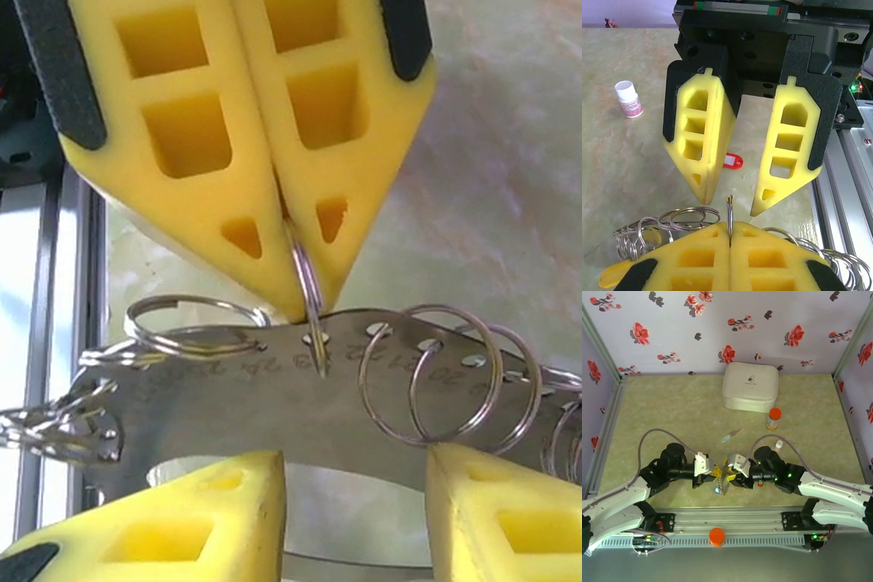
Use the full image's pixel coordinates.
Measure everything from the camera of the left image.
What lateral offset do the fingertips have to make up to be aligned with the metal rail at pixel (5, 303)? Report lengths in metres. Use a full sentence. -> In the left-right direction, the metal rail at pixel (5, 303) is displaced from the claw by 0.153 metres left.
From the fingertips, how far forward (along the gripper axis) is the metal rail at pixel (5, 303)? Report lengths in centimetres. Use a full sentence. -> The metal rail at pixel (5, 303) lies ahead of the gripper tips, along the gripper axis, by 15.8 centimetres.
